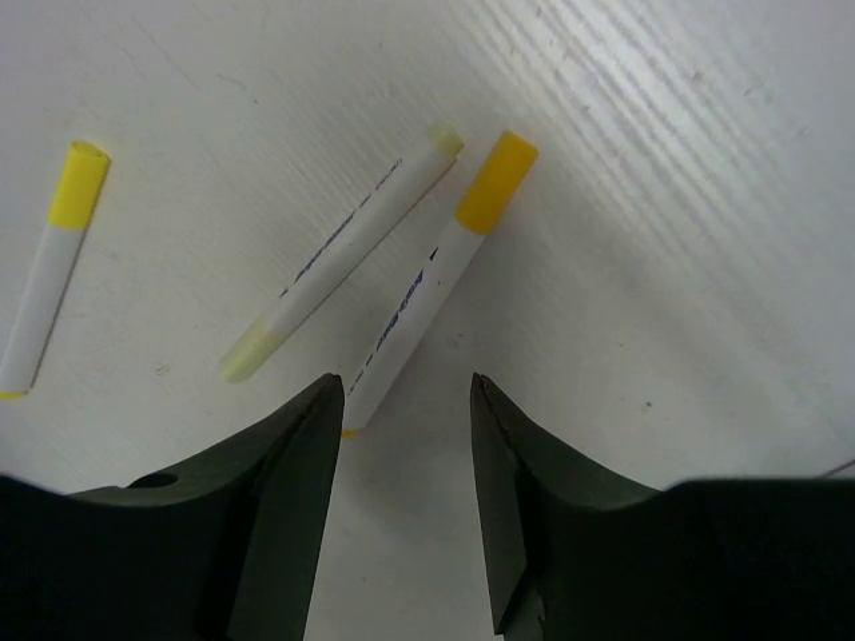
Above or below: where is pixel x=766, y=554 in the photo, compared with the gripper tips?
Below.
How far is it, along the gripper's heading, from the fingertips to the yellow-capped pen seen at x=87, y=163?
7.8 cm.
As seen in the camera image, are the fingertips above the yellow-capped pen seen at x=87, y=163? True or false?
False.
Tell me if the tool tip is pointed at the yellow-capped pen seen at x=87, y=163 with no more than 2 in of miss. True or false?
False.
